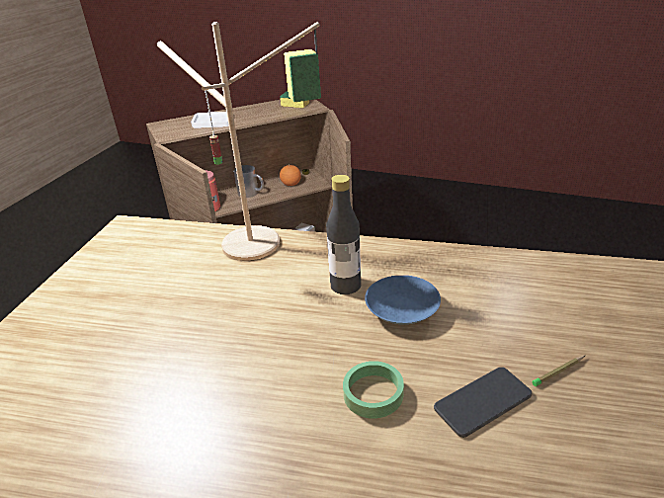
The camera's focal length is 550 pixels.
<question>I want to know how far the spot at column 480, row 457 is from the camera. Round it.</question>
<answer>around 74 centimetres</answer>
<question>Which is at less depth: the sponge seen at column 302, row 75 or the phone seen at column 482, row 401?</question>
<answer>the phone</answer>
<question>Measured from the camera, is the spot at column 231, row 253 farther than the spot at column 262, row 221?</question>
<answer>no</answer>
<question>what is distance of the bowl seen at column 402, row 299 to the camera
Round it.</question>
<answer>around 102 centimetres</answer>
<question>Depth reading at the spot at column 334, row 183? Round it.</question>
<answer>around 94 centimetres</answer>
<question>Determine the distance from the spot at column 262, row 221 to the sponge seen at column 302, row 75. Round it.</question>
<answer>around 123 centimetres</answer>
